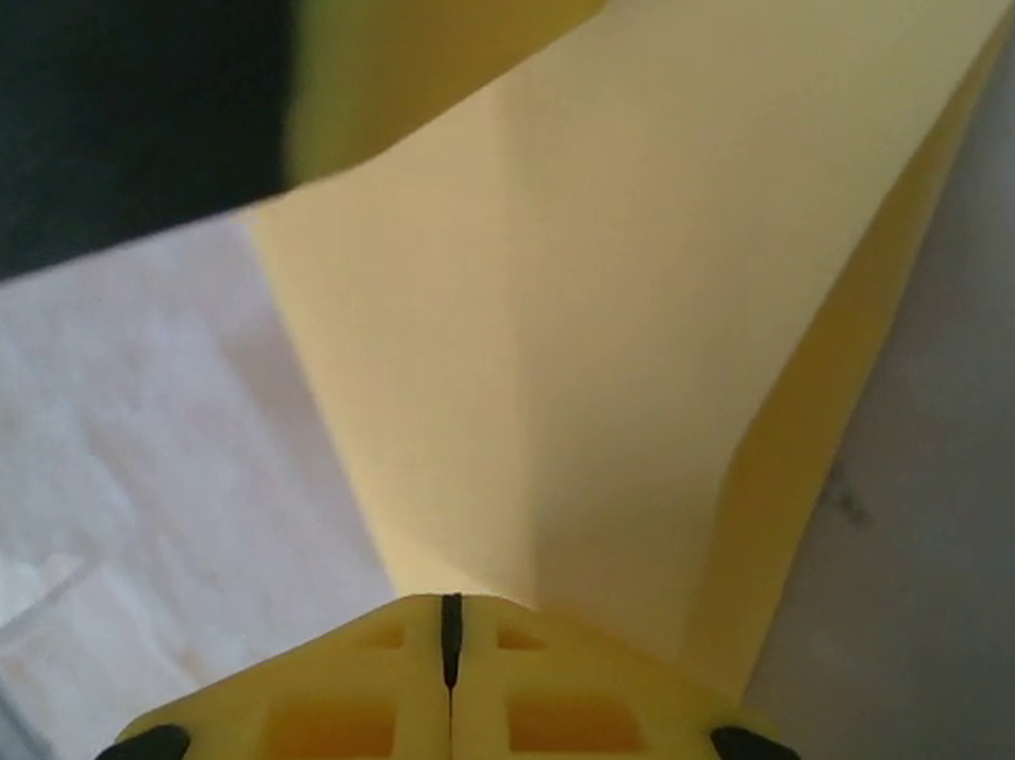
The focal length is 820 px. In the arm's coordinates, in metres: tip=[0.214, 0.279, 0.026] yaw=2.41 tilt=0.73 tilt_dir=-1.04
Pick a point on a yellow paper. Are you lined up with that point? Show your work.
Yellow paper: pixel (554, 303)
Spot straight below the gripper: (531, 584)
Offset right in the picture: about 0.002 m
Offset up in the picture: about 0.037 m
Picture right, in the arm's axes = (cos(yaw), sin(yaw)) = (cos(2.41), sin(2.41)) = (-0.744, 0.668)
Picture up, in the arm's axes = (-sin(yaw), cos(yaw)) = (-0.668, -0.744)
Move = offset right * picture right + offset up * picture up = 0.002 * (-0.744, 0.668) + 0.037 * (-0.668, -0.744) = (-0.026, -0.026) m
Target = tip + move = (0.214, 0.279) + (-0.026, -0.026) = (0.188, 0.253) m
Length of the move = sqrt((-0.026)^2 + (-0.026)^2) = 0.037 m
Lined up (within 0.02 m)? 0.037 >= 0.02, so no
